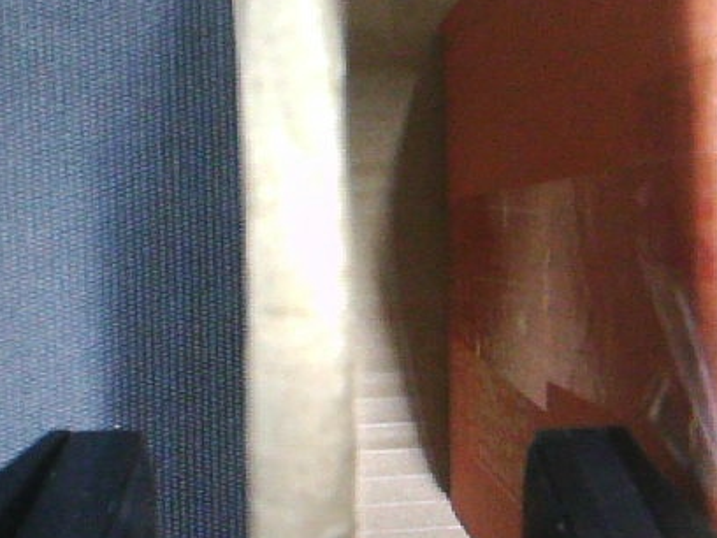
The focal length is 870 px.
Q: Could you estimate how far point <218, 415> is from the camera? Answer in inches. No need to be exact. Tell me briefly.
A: Looking through the camera, point <218, 415> is about 10 inches away.
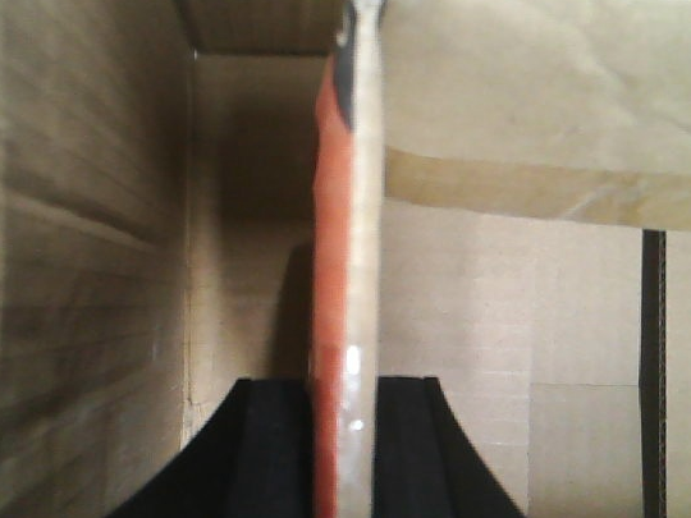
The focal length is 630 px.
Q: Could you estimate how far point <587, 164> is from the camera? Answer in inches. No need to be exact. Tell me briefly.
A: Looking through the camera, point <587, 164> is about 6 inches away.
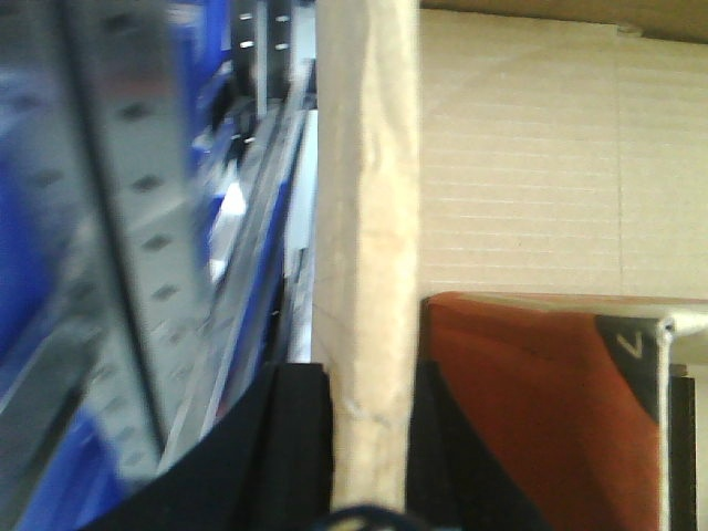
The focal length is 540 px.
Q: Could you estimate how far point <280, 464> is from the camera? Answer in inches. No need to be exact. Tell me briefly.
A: Looking through the camera, point <280, 464> is about 3 inches away.
